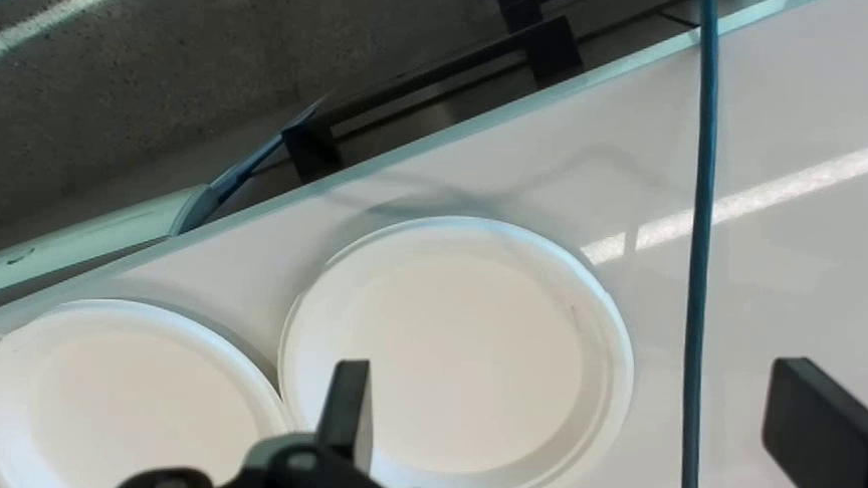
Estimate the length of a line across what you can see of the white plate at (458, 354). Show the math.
True span: about 22.4 cm
Edge pixels: (321, 271), (608, 450)
Span in the image = sqrt((608 - 321)^2 + (450 - 271)^2) = 338 px
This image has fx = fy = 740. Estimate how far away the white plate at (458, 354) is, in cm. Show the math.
Depth = focal length * true span / span in the image = 740 * 22.4 / 338 = 49.0 cm
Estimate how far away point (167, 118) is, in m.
1.54
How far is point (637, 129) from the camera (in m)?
0.41
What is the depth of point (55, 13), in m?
1.47
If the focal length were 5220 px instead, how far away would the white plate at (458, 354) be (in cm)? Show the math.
Depth = focal length * true span / span in the image = 5220 * 22.4 / 338 = 345.9 cm
